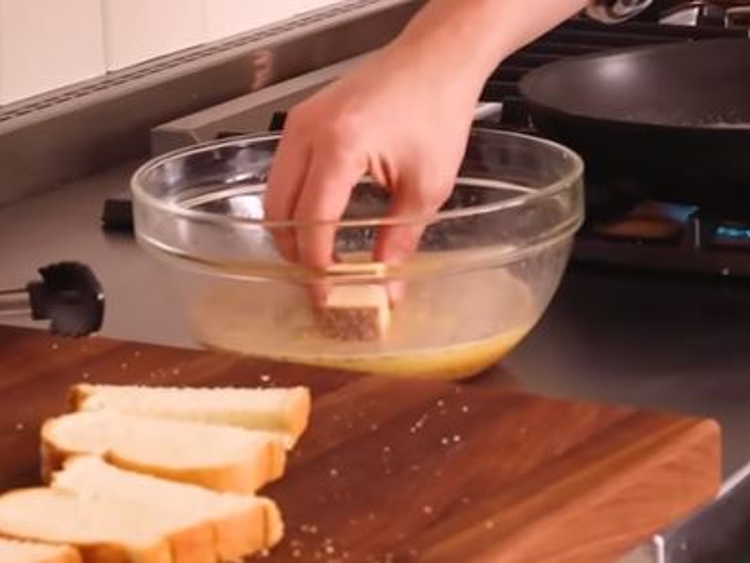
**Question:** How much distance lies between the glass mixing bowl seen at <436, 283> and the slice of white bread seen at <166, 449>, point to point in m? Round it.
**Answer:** 0.2

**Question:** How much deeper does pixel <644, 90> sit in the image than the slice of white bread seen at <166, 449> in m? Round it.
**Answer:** 0.5

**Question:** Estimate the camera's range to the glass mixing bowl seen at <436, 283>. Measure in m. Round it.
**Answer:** 1.9

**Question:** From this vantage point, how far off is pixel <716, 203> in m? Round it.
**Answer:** 2.1

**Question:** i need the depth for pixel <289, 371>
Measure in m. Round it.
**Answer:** 1.8

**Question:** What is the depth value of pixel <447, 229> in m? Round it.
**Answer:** 1.9

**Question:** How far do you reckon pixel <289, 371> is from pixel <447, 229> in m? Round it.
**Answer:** 0.1

